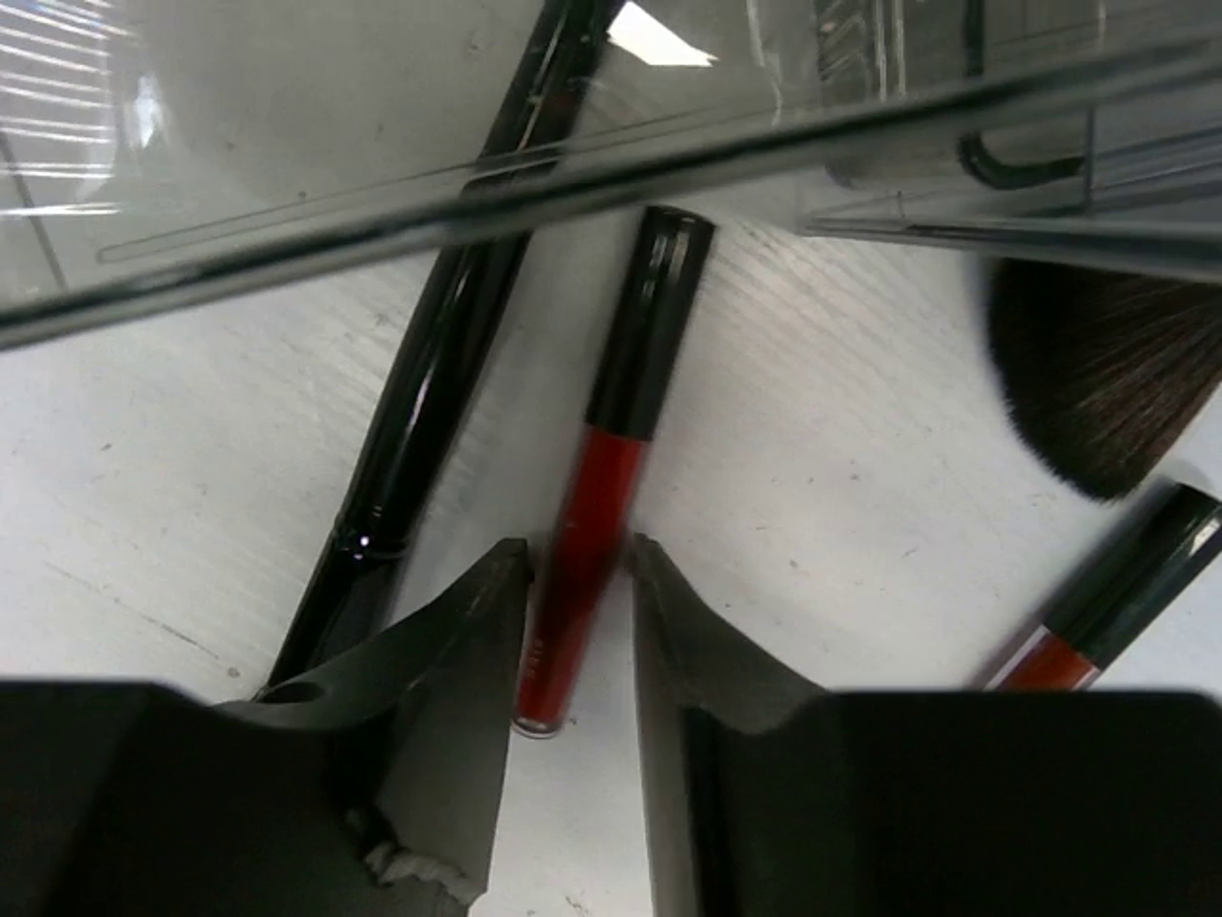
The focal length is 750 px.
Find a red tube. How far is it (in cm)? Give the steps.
Pixel: (587, 543)
Endpoints: (544, 575), (601, 592)
Span in the image = √((601 - 544)² + (592 - 575)²) = 59 px
Actual span ≈ 1.1 cm
Depth = focal length · actual span / span in the image = 750 · 1.1 / 59 = 14.0 cm
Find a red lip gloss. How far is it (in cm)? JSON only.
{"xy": [673, 237], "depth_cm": 12.2}
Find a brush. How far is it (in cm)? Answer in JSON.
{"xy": [1104, 358], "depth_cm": 12.8}
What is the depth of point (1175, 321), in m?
0.12
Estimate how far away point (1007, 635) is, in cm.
15.8
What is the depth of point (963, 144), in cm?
12.2
